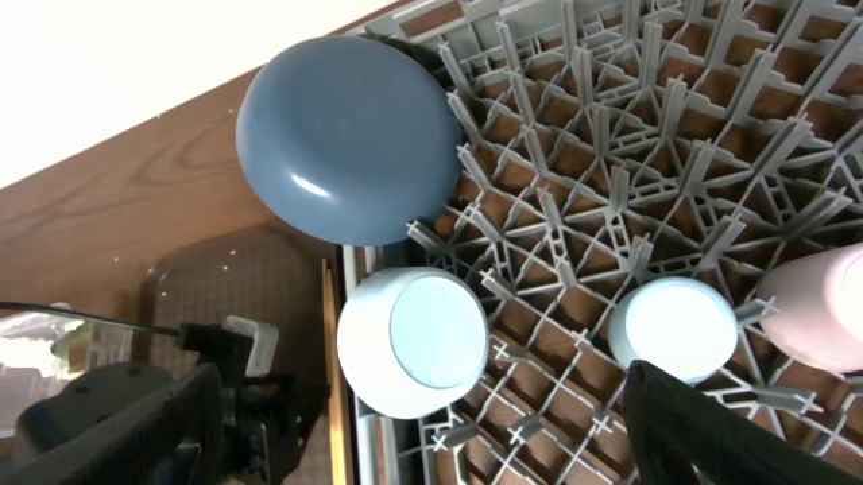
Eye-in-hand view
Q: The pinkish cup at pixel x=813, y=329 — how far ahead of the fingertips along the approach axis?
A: 13.0 cm.
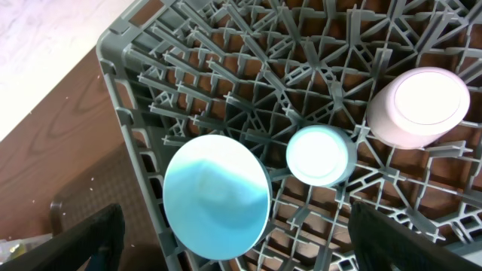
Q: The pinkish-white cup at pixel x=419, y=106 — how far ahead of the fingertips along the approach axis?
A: 11.9 cm.
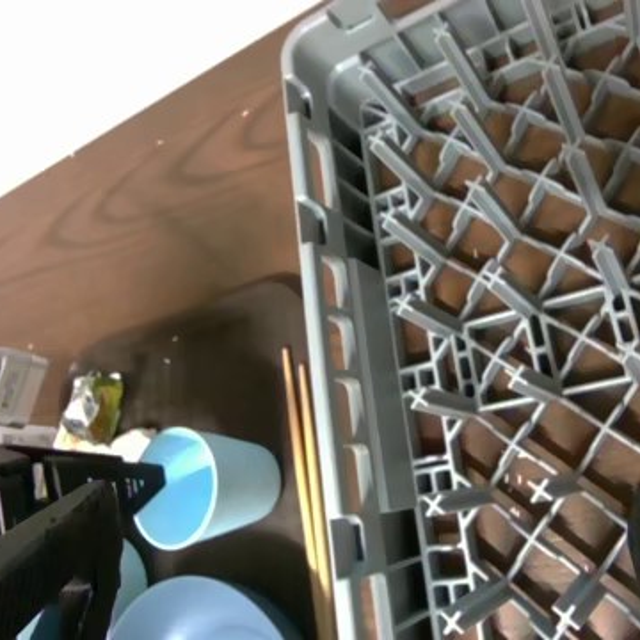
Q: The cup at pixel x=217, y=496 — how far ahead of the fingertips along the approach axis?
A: 20.9 cm.
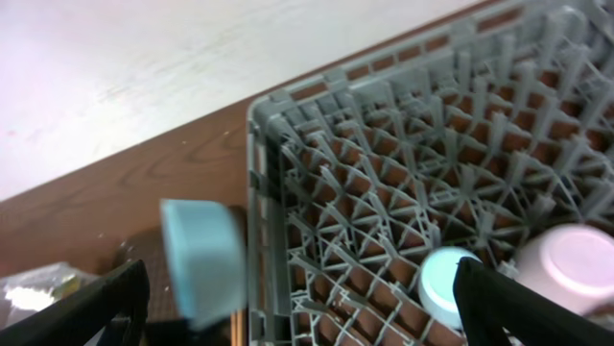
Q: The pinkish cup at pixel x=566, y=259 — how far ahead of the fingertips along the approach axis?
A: 13.0 cm.
